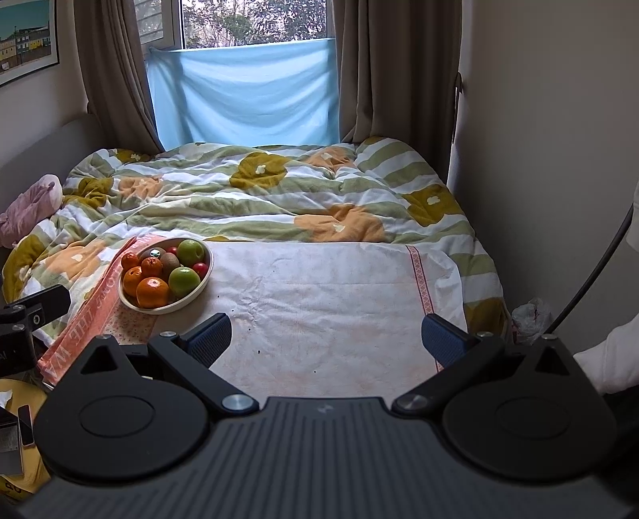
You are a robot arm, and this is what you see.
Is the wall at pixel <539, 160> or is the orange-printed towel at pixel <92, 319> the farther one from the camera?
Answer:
wall
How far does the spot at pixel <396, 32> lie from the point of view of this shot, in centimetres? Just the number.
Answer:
106.0
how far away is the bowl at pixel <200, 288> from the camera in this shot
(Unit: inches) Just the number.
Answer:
18.0
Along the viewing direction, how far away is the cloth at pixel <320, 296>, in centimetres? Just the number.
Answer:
49.0
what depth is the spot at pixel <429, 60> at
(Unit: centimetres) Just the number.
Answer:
117.8
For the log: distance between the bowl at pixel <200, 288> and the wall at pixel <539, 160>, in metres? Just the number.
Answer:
0.997
